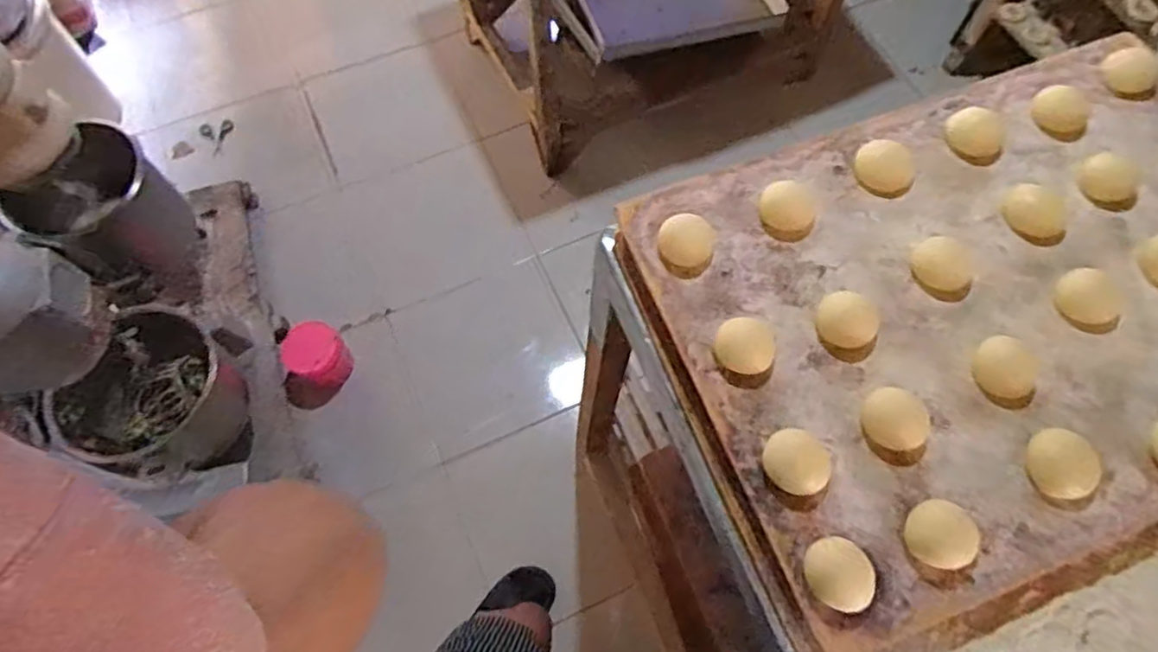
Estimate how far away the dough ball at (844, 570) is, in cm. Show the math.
Edge pixels: (839, 536), (839, 612)
Actual span: about 5.8 cm
Span in pixels = 612 - 536 = 76 px
Focal length: about 660 px
Distance = focal length * actual span / span in pixels = 660 * 5.8 / 76 = 50.4 cm
